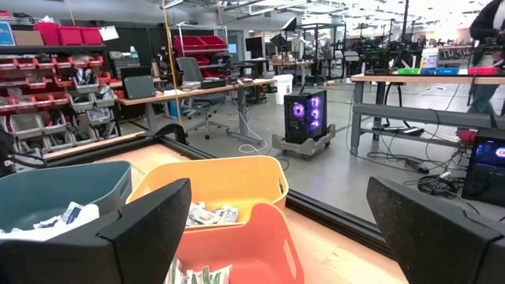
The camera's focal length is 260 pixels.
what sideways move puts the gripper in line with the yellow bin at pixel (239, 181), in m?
left by 0.034

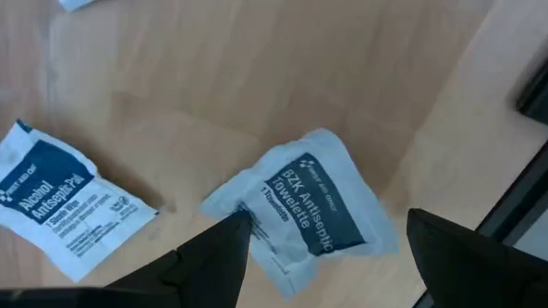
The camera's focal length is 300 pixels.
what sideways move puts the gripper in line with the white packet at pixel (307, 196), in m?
left by 0.007

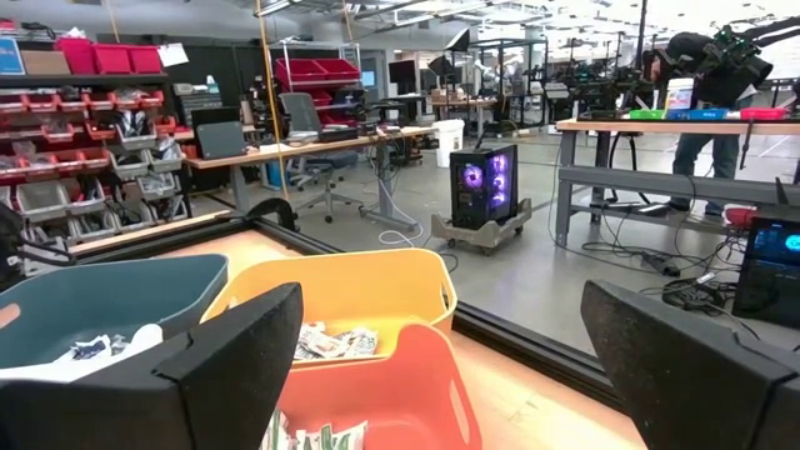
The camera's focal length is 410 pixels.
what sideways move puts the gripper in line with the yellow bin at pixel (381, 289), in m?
left by 0.031

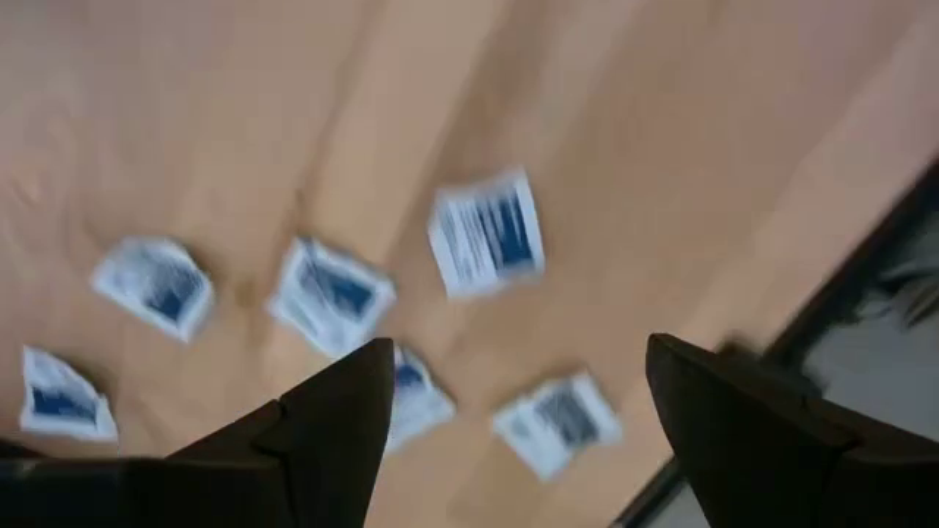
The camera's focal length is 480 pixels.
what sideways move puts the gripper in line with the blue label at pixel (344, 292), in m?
left by 0.071

